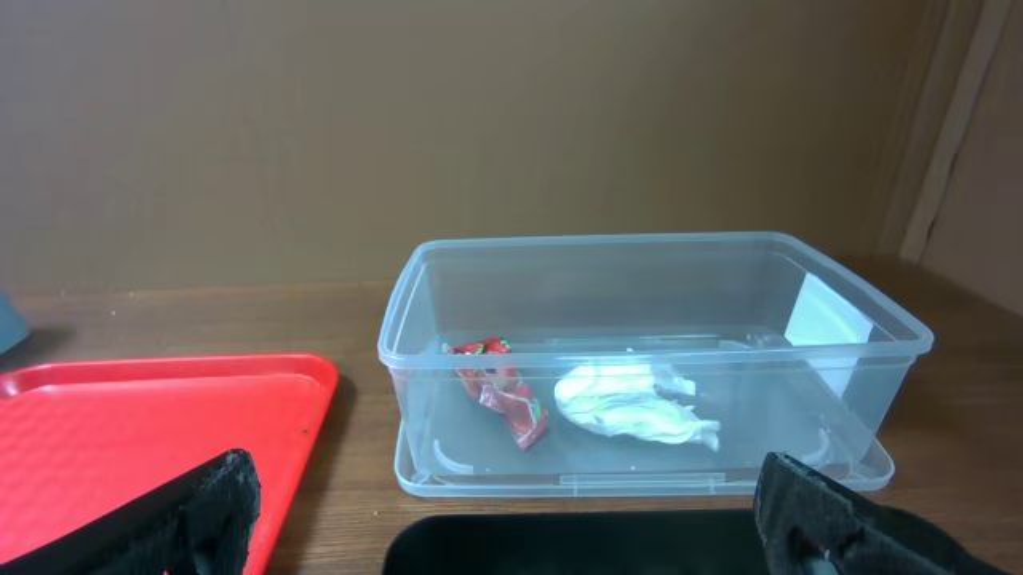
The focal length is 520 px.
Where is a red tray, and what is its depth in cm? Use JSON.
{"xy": [112, 424], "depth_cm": 39.7}
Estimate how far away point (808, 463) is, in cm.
32.6
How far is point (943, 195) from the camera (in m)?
0.597
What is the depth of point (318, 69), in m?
0.525
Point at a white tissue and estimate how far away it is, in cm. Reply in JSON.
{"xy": [609, 400], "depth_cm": 30.6}
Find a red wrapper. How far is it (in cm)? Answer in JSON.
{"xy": [496, 385], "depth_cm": 29.4}
